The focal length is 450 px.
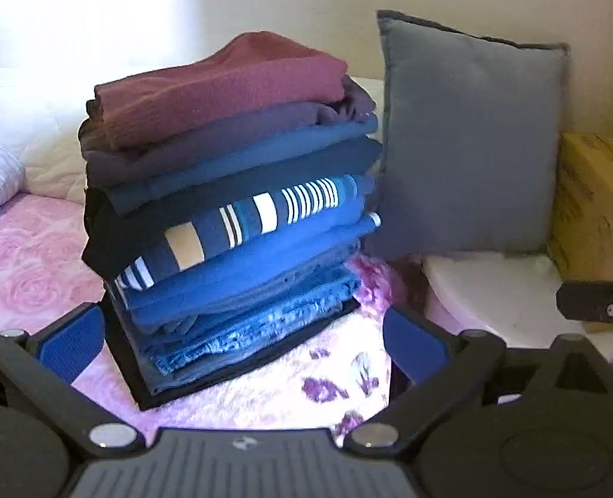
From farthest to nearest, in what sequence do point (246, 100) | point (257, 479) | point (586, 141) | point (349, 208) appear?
point (586, 141)
point (349, 208)
point (246, 100)
point (257, 479)

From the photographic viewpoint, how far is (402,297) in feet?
2.925

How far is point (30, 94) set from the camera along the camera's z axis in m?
0.935

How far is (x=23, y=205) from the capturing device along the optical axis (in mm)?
955

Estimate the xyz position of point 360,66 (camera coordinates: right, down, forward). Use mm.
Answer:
(124, -390, 901)

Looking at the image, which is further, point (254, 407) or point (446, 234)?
point (446, 234)

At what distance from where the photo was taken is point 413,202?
2.514ft

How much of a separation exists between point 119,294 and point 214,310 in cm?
12.3

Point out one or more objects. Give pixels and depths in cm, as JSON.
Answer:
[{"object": "grey cushion", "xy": [470, 140], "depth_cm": 73.1}, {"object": "pink rose-patterned cover", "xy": [14, 272], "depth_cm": 76.0}]

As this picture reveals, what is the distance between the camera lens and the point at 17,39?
993mm

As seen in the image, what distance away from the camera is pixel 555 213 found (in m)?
0.822

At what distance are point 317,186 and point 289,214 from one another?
0.151 ft

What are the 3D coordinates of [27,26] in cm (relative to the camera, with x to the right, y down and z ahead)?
(-78.6, -63.0, 96.5)

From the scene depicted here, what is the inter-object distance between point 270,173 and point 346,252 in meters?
0.203

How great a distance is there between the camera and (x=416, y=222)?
2.551ft

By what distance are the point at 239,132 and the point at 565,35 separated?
31.13 inches

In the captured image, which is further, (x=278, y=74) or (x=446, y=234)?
(x=446, y=234)

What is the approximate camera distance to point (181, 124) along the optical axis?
39.6 cm
